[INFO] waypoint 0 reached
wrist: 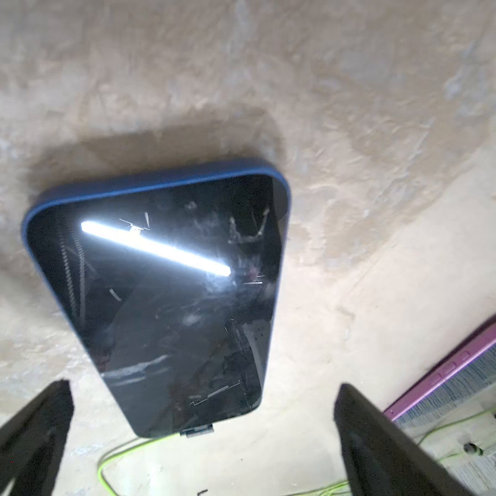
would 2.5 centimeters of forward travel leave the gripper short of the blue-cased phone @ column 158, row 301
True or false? false
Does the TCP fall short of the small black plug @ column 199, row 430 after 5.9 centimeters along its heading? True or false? false
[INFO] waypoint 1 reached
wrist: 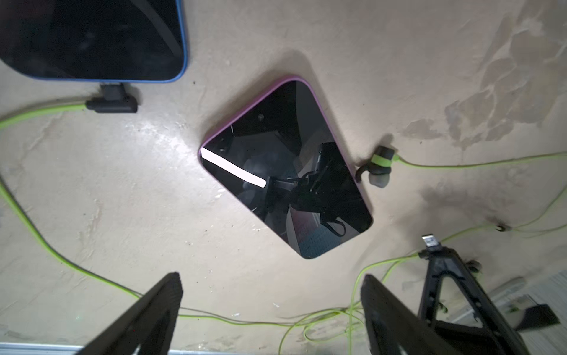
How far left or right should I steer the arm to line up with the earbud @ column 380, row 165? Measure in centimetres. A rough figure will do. right: 7 centimeters
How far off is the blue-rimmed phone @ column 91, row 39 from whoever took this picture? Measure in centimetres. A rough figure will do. 8 centimeters
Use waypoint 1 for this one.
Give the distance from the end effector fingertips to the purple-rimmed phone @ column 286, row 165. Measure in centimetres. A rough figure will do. 6 centimeters
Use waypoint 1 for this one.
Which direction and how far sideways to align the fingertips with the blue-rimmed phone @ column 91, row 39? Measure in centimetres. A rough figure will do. left: 7 centimeters
